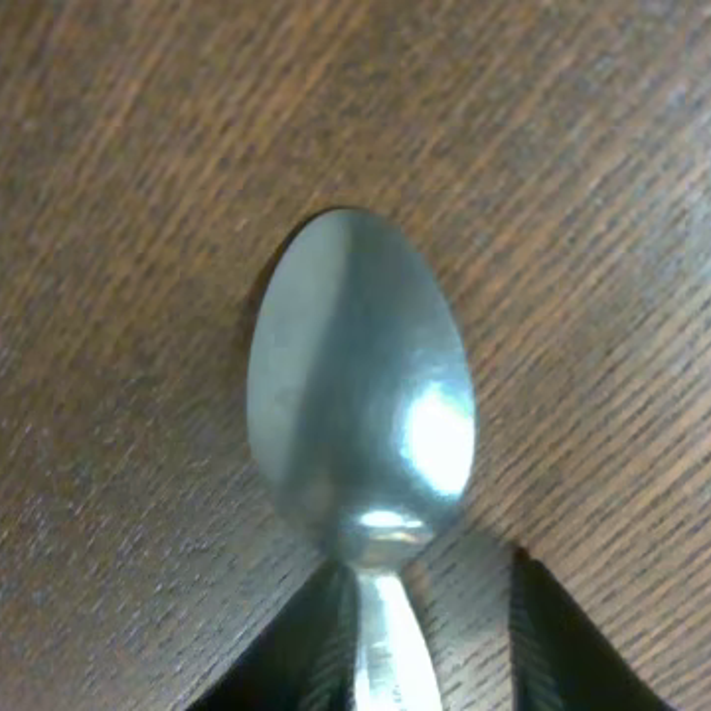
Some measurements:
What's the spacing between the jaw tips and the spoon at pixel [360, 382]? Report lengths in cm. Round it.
About 4 centimetres from the spoon at pixel [360, 382].

